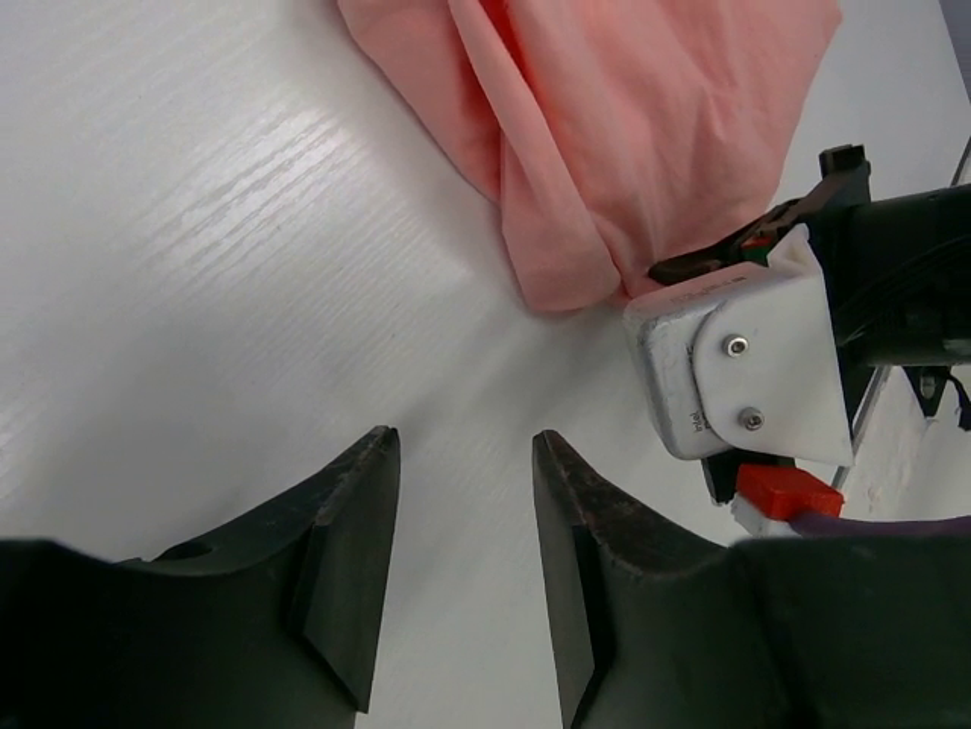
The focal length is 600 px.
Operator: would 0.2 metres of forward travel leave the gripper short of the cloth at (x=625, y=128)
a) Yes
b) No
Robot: b
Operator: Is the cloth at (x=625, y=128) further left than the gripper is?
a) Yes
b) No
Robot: b
